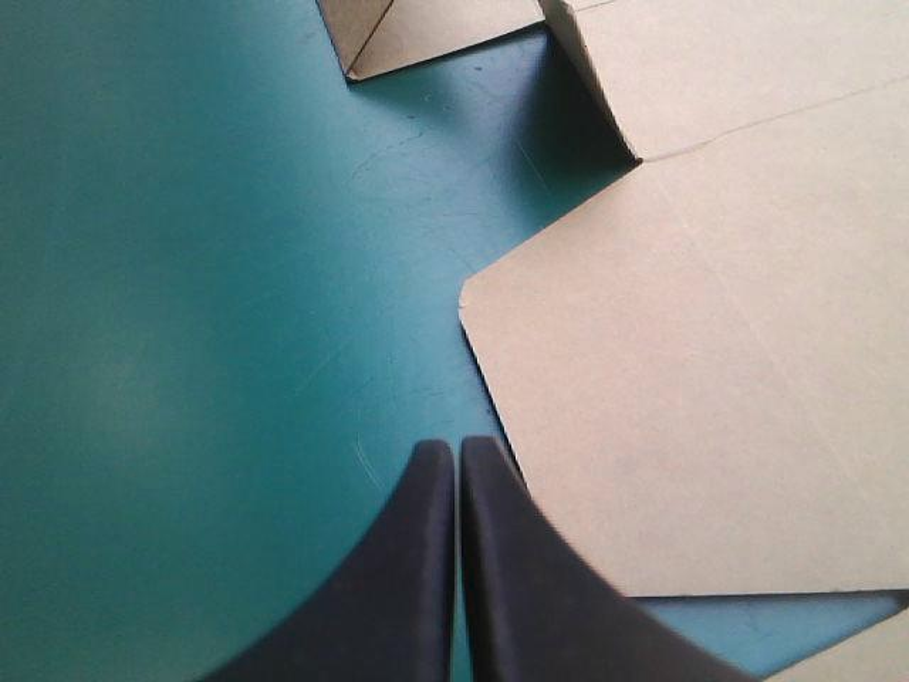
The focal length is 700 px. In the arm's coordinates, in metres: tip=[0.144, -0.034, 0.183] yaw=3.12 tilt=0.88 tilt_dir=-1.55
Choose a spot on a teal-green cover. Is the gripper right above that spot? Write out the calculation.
Teal-green cover: pixel (186, 283)
Spot straight below the gripper: (476, 592)
Gap right in the picture ≈ -0.111 m
Gap up in the picture ≈ 0.118 m
Picture right, in the arm's axes = (cos(yaw), sin(yaw)) = (cos(3.12), sin(3.12)) = (-1.000, 0.022)
Picture up, in the arm's axes = (-sin(yaw), cos(yaw)) = (-0.022, -1.000)
Move = gap right * picture right + gap up * picture up = -0.111 * (-1.000, 0.022) + 0.118 * (-0.022, -1.000) = (0.108, -0.120) m
Goal = tip + move = (0.144, -0.034) + (0.108, -0.120) = (0.252, -0.154) m
Length of the move = sqrt(0.108^2 + (-0.120)^2) = 0.161 m
Lined up (within 0.02 m)? 0.161 >= 0.02, so no
